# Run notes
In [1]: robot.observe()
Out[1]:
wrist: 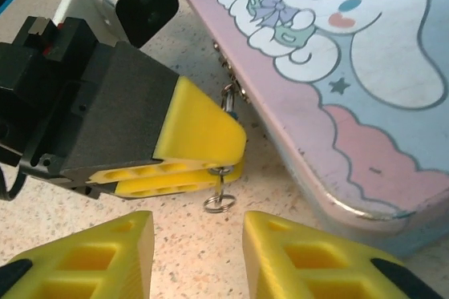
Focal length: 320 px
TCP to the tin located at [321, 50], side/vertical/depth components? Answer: right by 1.6 inches, up by 1.7 inches and forward by 1.4 inches
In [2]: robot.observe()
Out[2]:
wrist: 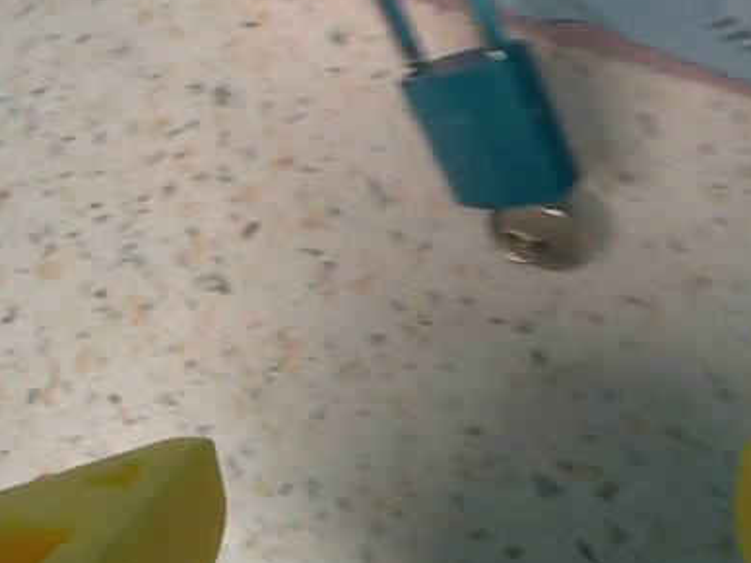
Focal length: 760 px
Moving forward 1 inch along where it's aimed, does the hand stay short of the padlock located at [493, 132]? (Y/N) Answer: Y
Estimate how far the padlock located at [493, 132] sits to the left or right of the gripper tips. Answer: right by 0.1 inches
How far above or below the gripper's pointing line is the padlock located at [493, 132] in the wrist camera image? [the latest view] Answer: up by 1.1 inches
